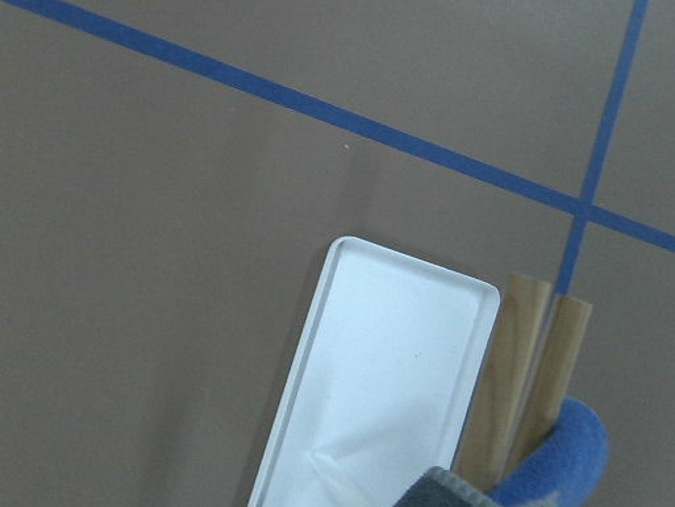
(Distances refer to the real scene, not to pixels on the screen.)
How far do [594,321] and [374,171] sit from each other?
0.16 meters

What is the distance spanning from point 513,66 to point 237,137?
159mm

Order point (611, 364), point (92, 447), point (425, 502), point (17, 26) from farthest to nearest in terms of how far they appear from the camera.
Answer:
point (611, 364) → point (92, 447) → point (17, 26) → point (425, 502)

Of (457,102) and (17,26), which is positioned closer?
(17,26)

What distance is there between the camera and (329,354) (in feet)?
1.05

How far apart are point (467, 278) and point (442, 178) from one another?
0.186 ft

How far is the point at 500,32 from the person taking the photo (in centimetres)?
33.6

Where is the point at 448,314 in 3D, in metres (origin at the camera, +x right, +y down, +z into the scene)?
(0.060, 0.033, 0.337)

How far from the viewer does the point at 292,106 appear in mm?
306

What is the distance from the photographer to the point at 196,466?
304mm

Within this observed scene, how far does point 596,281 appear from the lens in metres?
0.37

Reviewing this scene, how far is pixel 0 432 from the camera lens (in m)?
0.28

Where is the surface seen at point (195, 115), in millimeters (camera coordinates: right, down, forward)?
(-69, -67, 293)

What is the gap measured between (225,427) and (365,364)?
7.8cm

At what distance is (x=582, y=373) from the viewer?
0.37 metres

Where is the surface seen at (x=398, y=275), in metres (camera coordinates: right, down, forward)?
(0.032, 0.012, 0.327)

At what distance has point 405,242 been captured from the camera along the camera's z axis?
1.078 feet

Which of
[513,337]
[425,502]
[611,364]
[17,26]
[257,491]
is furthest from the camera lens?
[611,364]

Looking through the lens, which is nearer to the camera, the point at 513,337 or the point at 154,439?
the point at 513,337

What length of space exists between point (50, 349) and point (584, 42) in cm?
32.9

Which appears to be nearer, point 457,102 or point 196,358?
point 196,358

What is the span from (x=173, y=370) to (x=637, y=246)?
0.909 ft

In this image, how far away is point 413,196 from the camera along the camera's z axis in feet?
1.08
